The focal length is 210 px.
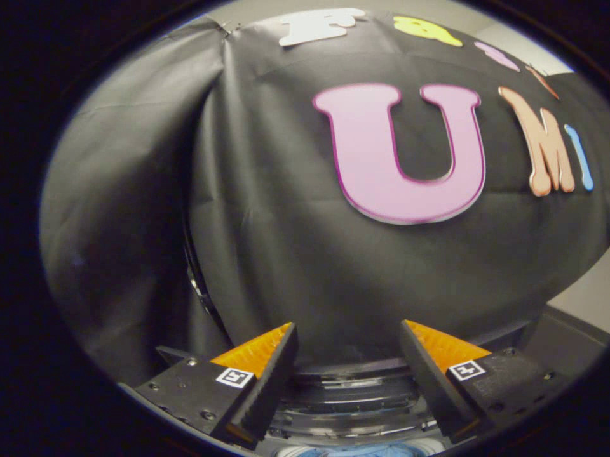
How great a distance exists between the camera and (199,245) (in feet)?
1.083

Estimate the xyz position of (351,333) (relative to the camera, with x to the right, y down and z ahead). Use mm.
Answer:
(74, 218, 325)

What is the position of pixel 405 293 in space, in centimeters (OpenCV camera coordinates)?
(16.2, 12.5, 29.9)

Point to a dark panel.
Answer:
(563, 339)

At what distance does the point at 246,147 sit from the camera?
0.319 m

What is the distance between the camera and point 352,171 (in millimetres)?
296

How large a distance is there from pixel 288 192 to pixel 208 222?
5.82 inches

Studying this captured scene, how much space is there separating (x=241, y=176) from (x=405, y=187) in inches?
10.26

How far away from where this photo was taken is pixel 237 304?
33.7 centimetres

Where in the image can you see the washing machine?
(351, 397)

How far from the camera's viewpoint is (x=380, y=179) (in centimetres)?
28.9

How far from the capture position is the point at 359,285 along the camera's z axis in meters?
0.313

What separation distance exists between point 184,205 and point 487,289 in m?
0.579

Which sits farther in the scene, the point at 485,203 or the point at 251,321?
the point at 251,321

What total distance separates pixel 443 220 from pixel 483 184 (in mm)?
115

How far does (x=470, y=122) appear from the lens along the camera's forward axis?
0.235 m

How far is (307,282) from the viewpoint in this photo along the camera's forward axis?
0.327 m

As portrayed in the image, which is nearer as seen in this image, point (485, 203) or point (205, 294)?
point (485, 203)
